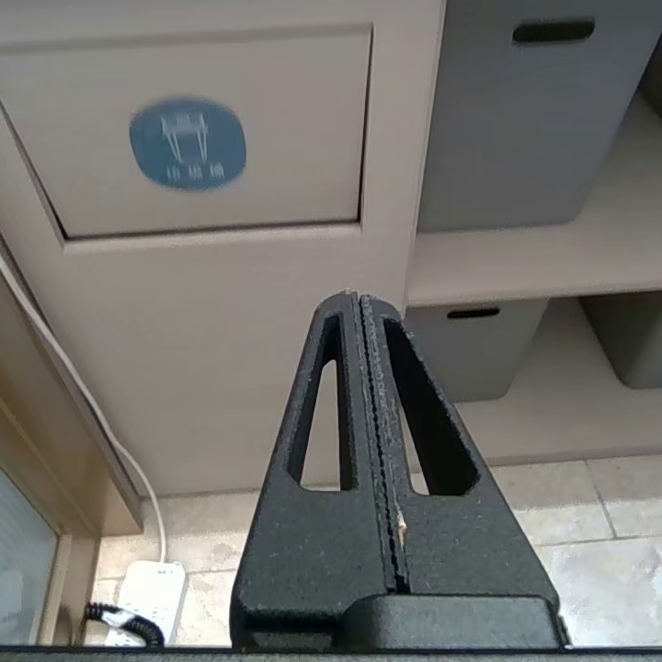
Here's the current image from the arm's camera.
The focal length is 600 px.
Prompt: To slip past the power strip without contact, should the gripper travel along the right or left part of the frame?
Response: Right.

Prompt: Panning which way, right or left, would carry the power strip out of view before it ever reaches the centre?
Response: Right.

